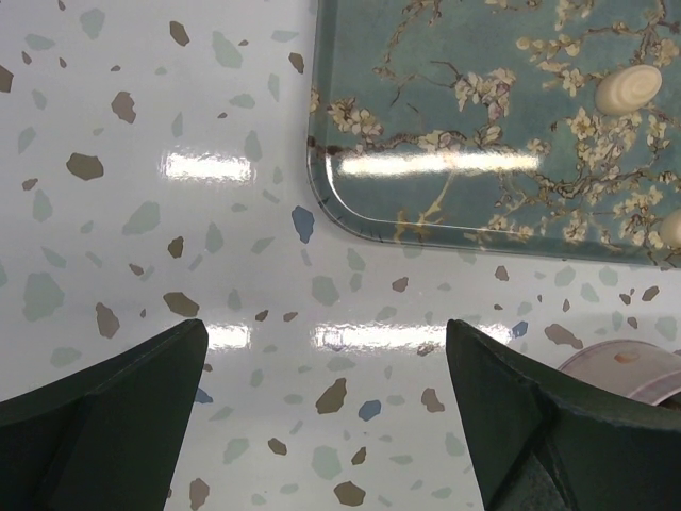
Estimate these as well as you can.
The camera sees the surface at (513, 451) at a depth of 9.2 centimeters.
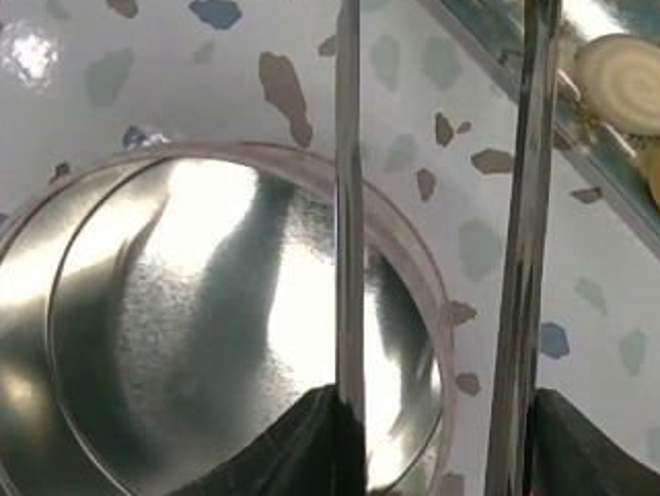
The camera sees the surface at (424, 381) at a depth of 26.6 centimeters.
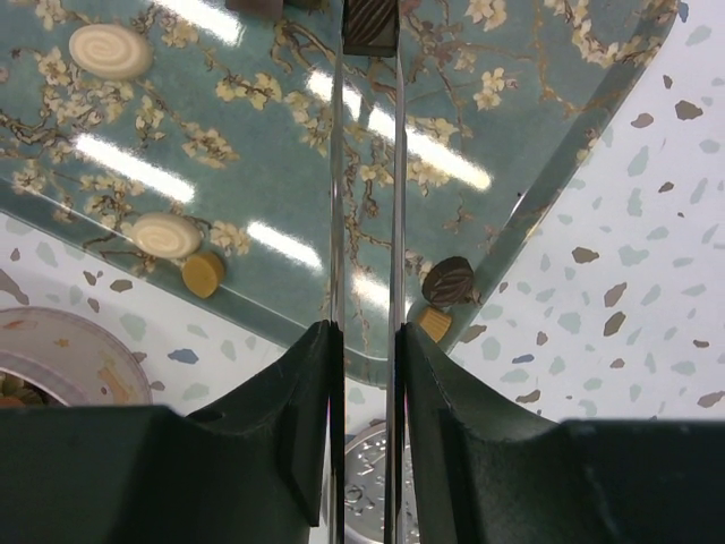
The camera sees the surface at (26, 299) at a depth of 27.9 centimeters.
